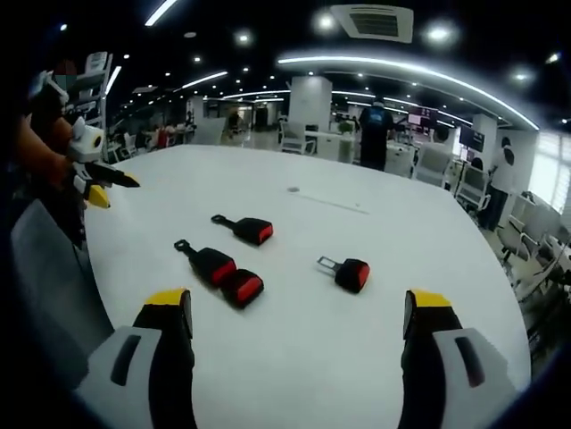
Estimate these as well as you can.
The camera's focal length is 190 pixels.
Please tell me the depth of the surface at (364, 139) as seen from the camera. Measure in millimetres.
roughly 2388 millimetres

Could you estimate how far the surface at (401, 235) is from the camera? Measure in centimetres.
roughly 43.4 centimetres

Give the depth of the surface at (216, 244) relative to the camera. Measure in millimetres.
roughly 361 millimetres

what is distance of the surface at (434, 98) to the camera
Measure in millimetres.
roughly 3334 millimetres

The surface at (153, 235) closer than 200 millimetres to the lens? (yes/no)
no

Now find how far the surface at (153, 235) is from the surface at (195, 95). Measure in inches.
roughly 256.6 inches

